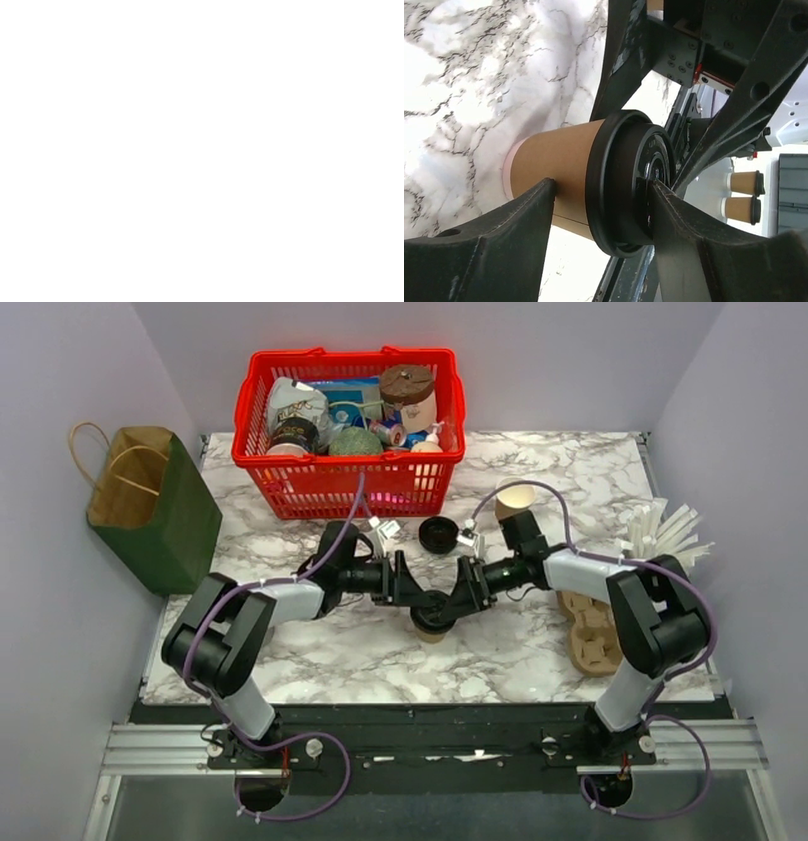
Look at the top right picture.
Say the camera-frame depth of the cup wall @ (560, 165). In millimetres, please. 146
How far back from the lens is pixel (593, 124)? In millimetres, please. 152
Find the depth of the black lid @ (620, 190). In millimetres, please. 127
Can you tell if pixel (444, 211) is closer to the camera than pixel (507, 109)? Yes
